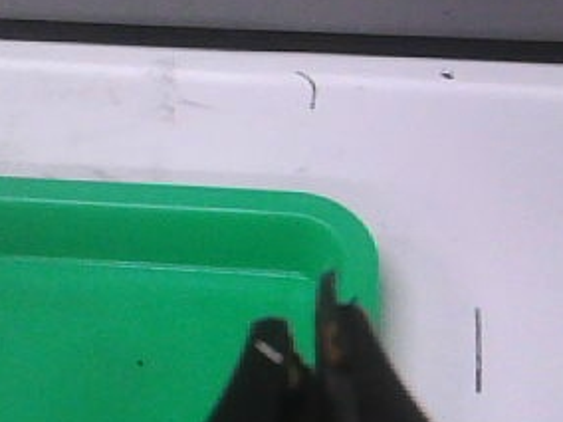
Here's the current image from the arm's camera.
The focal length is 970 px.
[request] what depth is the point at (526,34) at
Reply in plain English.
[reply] The point at (526,34) lies at roughly 49.5 cm from the camera.
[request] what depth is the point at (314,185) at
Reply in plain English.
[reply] The point at (314,185) lies at roughly 45.3 cm from the camera.
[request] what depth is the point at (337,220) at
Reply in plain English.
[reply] The point at (337,220) lies at roughly 40.1 cm from the camera.
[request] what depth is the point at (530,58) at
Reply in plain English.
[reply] The point at (530,58) lies at roughly 50.4 cm from the camera.
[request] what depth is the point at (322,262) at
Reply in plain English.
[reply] The point at (322,262) lies at roughly 40.8 cm from the camera.
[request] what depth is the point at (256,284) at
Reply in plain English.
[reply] The point at (256,284) lies at roughly 41.8 cm from the camera.
